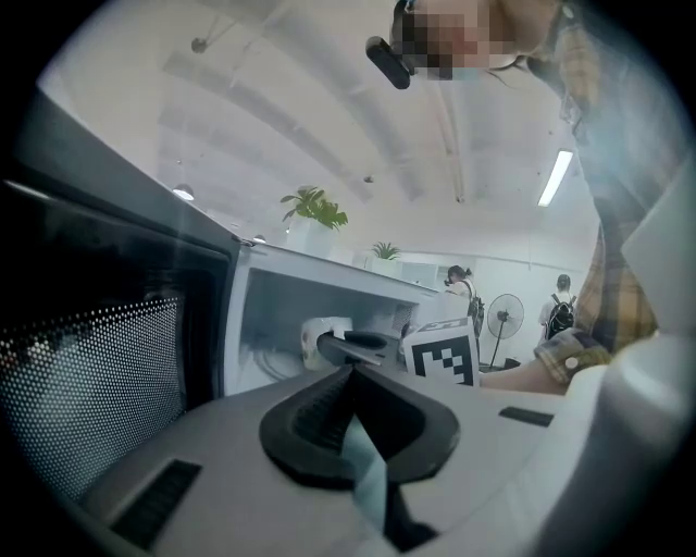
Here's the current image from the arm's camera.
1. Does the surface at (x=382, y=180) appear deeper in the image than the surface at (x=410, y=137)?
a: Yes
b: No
a
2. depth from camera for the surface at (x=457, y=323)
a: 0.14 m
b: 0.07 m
a
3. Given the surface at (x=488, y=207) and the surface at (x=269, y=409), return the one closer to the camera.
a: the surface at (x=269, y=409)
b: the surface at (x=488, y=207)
a
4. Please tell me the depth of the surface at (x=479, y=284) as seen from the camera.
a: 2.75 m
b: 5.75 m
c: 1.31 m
a
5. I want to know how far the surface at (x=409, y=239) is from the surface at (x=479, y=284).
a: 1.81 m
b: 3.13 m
a
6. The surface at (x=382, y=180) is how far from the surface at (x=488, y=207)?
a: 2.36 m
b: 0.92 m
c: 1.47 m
a
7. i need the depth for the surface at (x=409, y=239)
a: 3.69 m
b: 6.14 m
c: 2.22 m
a
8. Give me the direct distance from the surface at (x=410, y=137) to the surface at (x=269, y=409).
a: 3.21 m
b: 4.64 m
a
